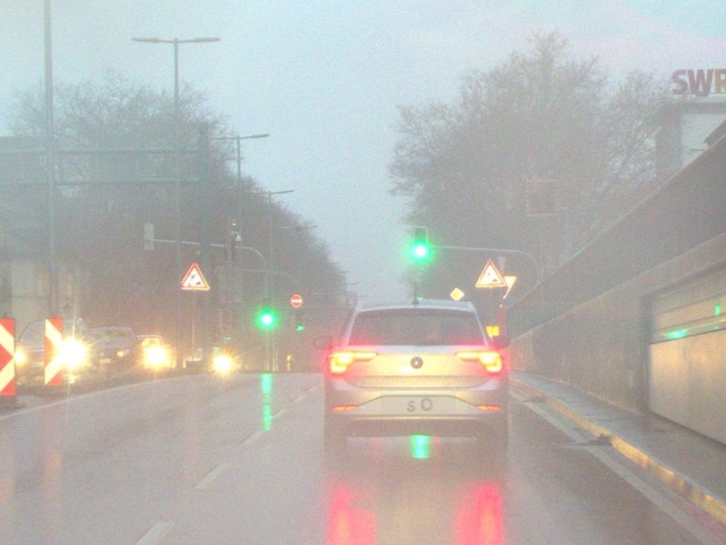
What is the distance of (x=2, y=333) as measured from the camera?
34.4m

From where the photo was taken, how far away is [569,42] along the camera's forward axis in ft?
238

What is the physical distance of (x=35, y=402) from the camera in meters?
34.4

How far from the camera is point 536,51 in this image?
2854 inches

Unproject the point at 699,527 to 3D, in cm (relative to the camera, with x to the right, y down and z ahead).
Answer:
(221, 166, 1699)

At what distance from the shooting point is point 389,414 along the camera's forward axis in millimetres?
22659

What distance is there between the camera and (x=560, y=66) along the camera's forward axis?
237ft

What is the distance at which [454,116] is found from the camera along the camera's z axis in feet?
239

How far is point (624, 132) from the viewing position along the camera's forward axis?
72654 mm

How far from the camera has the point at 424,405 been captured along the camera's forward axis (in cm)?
2268

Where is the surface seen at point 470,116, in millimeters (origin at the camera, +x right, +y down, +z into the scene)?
(3028, -4327, 72803)

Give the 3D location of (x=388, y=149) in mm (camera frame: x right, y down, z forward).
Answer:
(723, -3409, 72925)
